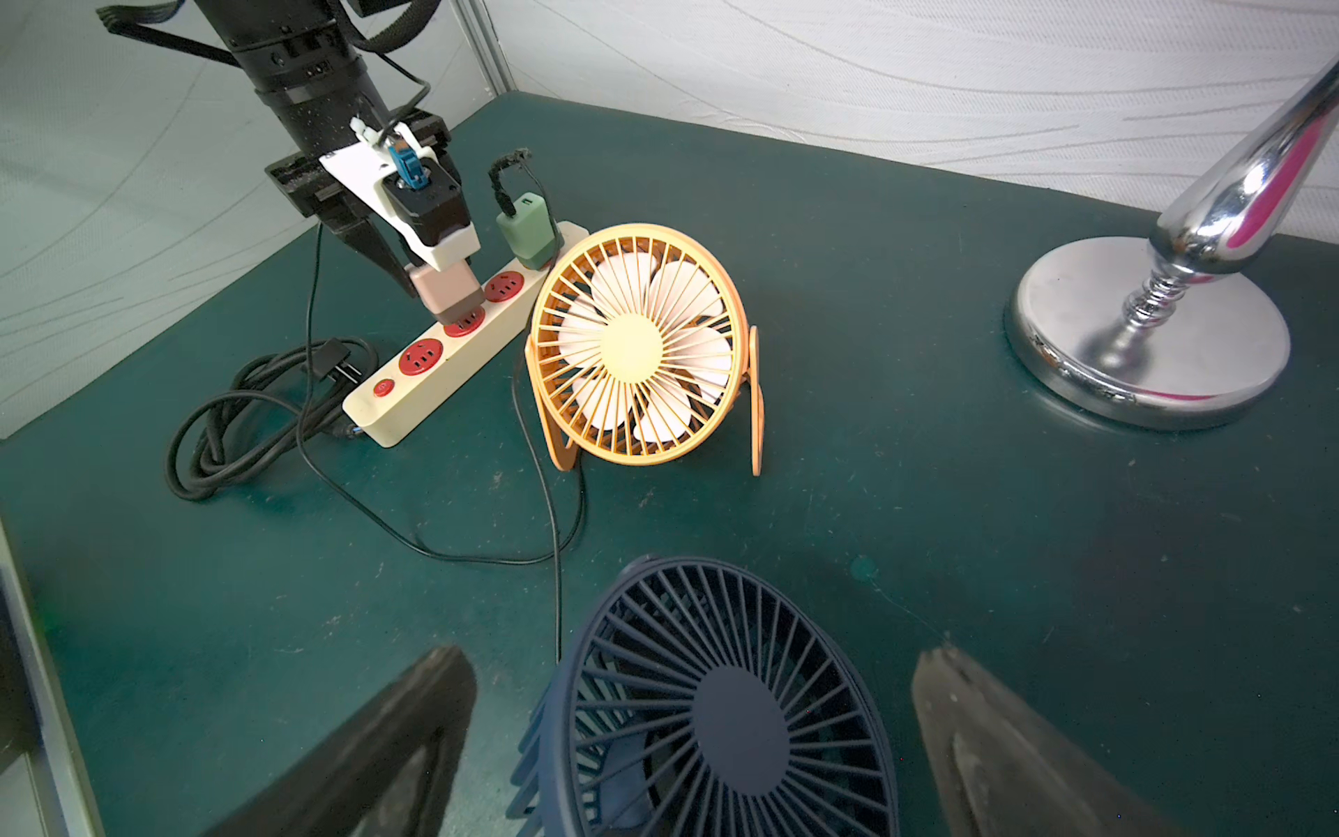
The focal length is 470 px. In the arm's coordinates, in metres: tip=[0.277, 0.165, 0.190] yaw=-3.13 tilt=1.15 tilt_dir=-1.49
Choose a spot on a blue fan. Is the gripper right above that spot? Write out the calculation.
Blue fan: at (704, 722)
Spot straight below the gripper: (715, 732)
Gap right in the picture ≈ -0.004 m
Gap up in the picture ≈ 0.002 m
Picture right, in the arm's axes = (cos(yaw), sin(yaw)) = (cos(-3.13), sin(-3.13)) = (-1.000, -0.012)
Picture up, in the arm's axes = (-sin(yaw), cos(yaw)) = (0.012, -1.000)
Move = gap right * picture right + gap up * picture up = -0.004 * (-1.000, -0.012) + 0.002 * (0.012, -1.000) = (0.004, -0.002) m
Target = tip + move = (0.277, 0.165) + (0.004, -0.002) = (0.281, 0.163) m
Length of the move = sqrt(0.004^2 + (-0.002)^2) = 0.004 m
Lined up (within 0.02 m)? 0.004 < 0.02, so yes
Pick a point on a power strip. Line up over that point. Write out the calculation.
Power strip: at (415, 381)
Spot straight below the gripper: (715, 732)
Gap right in the picture ≈ -0.241 m
Gap up in the picture ≈ 0.232 m
Picture right, in the arm's axes = (cos(yaw), sin(yaw)) = (cos(-3.13), sin(-3.13)) = (-1.000, -0.012)
Picture up, in the arm's axes = (-sin(yaw), cos(yaw)) = (0.012, -1.000)
Move = gap right * picture right + gap up * picture up = -0.241 * (-1.000, -0.012) + 0.232 * (0.012, -1.000) = (0.244, -0.229) m
Target = tip + move = (0.277, 0.165) + (0.244, -0.229) = (0.521, -0.064) m
Length of the move = sqrt(0.244^2 + (-0.229)^2) = 0.335 m
Lined up before moving (within 0.02 m)? 0.335 >= 0.02, so no
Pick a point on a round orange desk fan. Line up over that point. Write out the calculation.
Round orange desk fan: at (644, 341)
Spot straight below the gripper: (715, 732)
Gap right in the picture ≈ -0.038 m
Gap up in the picture ≈ 0.189 m
Picture right, in the arm's axes = (cos(yaw), sin(yaw)) = (cos(-3.13), sin(-3.13)) = (-1.000, -0.012)
Picture up, in the arm's axes = (-sin(yaw), cos(yaw)) = (0.012, -1.000)
Move = gap right * picture right + gap up * picture up = -0.038 * (-1.000, -0.012) + 0.189 * (0.012, -1.000) = (0.040, -0.189) m
Target = tip + move = (0.277, 0.165) + (0.040, -0.189) = (0.317, -0.024) m
Length of the move = sqrt(0.040^2 + (-0.189)^2) = 0.193 m
Lined up before moving (within 0.02 m)? 0.193 >= 0.02, so no
